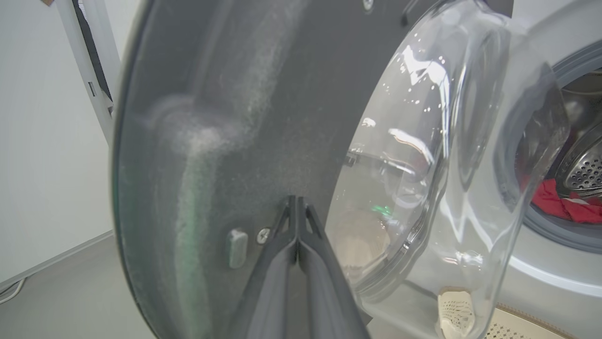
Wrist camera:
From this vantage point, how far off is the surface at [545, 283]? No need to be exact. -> 38cm.
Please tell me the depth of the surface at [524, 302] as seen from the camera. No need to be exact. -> 41cm.
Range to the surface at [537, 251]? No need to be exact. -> 39cm.
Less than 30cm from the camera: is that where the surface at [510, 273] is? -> No.
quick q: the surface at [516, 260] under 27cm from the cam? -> No.
